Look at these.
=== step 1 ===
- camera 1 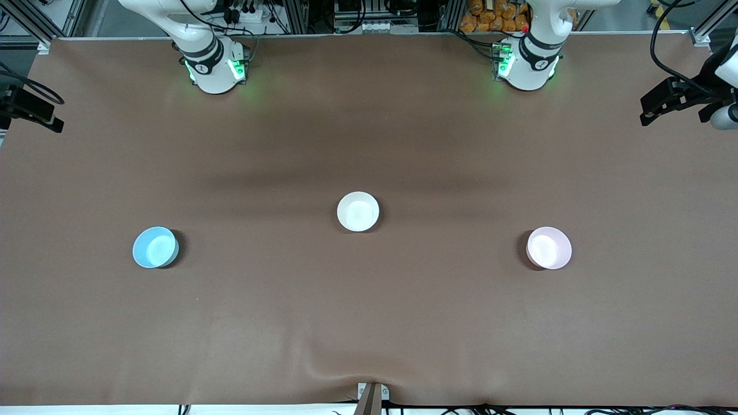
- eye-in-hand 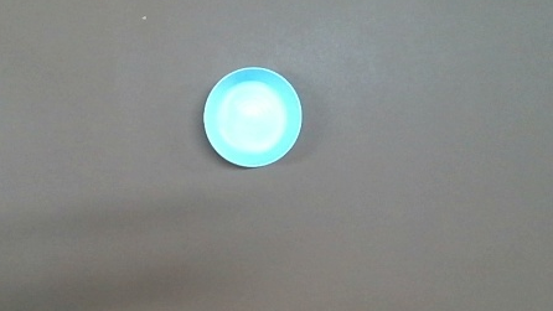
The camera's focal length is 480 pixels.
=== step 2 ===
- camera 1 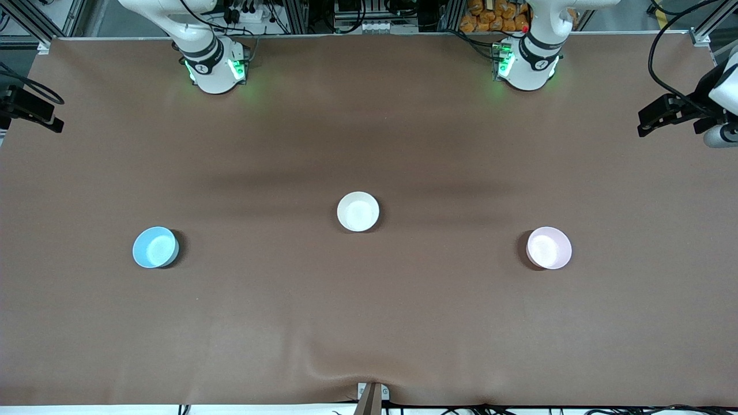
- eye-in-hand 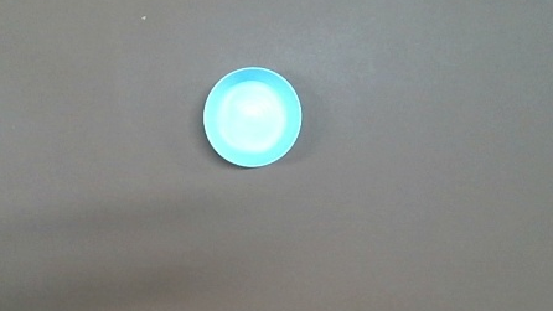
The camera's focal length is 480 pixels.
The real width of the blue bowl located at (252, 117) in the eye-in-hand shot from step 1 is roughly 12.2 centimetres.
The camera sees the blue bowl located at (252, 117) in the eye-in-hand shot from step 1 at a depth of 62.0 centimetres.
